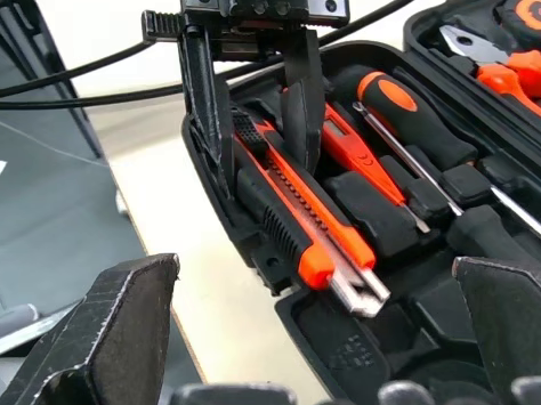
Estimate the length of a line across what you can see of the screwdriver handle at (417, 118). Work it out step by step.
Real size ≈ 2.4 cm
Opposite edges: (400, 138), (430, 106)
Size in pixels = sqrt((430 - 400)^2 + (138 - 106)^2) = 44 px
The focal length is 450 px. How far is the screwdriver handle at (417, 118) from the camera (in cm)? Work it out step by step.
Depth = focal length * real size / size in pixels = 450 * 2.4 / 44 = 24.5 cm
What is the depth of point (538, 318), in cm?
7.2
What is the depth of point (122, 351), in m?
0.068
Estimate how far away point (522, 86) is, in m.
0.255
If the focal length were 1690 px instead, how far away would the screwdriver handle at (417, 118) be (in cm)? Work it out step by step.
Depth = focal length * real size / size in pixels = 1690 * 2.4 / 44 = 92.2 cm
